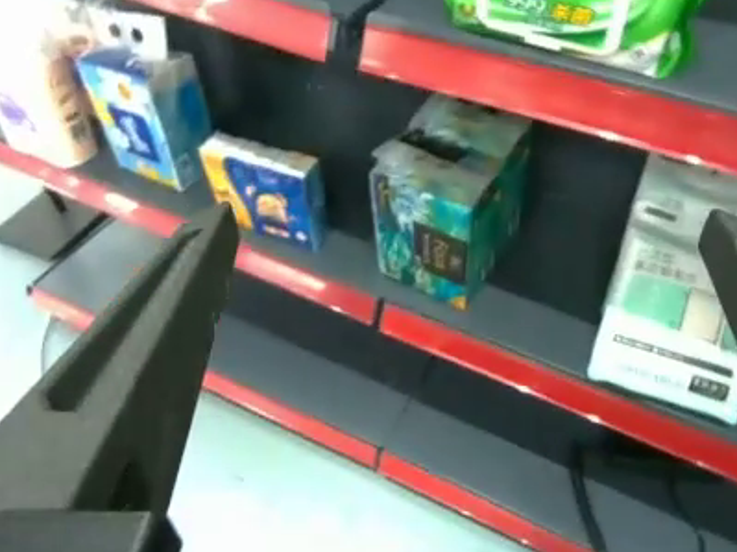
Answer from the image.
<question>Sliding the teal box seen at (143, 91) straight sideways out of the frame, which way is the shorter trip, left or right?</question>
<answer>left</answer>
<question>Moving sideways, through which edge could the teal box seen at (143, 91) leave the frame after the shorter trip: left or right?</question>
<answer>left</answer>
